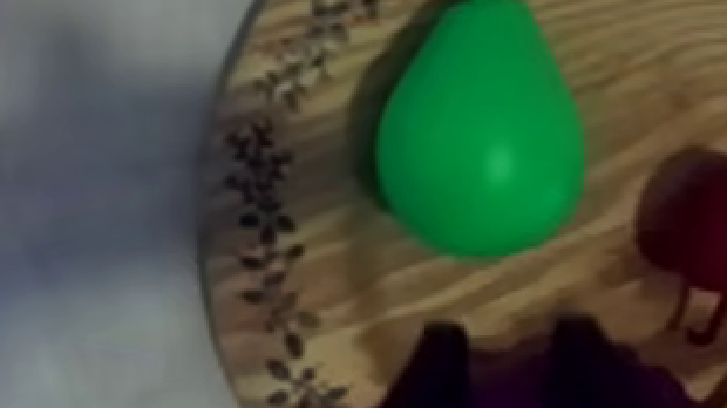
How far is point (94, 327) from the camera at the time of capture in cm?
32.6

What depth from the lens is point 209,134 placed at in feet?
1.050

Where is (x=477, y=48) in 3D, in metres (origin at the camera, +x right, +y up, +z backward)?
(0.036, 0.050, -0.290)

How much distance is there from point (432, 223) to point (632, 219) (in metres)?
0.092

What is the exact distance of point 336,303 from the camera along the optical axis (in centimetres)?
33.0

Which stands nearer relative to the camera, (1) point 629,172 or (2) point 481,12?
(2) point 481,12

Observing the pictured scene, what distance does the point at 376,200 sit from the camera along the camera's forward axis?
1.076 feet

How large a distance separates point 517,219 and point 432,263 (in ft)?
0.182

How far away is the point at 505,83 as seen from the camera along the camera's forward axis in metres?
0.284

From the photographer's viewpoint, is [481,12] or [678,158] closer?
[481,12]

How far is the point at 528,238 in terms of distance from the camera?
0.972 feet

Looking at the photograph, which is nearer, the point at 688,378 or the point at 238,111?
the point at 238,111

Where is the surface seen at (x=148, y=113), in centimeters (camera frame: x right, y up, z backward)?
(-7.7, 3.2, -31.7)

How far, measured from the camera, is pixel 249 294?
1.058 feet

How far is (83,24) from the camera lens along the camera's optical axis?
0.310 metres

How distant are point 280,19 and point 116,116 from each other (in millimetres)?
69

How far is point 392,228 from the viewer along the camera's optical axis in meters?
0.331

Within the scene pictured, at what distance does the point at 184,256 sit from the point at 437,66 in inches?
4.52

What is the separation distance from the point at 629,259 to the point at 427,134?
10.9 centimetres

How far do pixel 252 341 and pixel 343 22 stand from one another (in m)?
0.118

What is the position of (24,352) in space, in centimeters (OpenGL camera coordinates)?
(-12.9, -5.6, -32.4)
